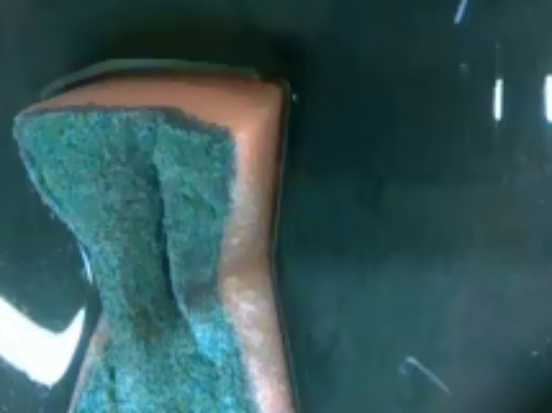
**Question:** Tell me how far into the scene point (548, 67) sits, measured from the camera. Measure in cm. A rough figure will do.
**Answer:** about 18 centimeters

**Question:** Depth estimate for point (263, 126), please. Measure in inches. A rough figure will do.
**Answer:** about 7 inches

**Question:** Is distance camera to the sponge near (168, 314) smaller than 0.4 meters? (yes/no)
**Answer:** yes

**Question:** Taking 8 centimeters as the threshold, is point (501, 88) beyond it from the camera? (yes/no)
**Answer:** yes

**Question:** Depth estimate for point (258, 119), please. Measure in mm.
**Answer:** about 174 millimeters

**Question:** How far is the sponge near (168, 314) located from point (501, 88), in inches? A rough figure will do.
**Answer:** about 3 inches

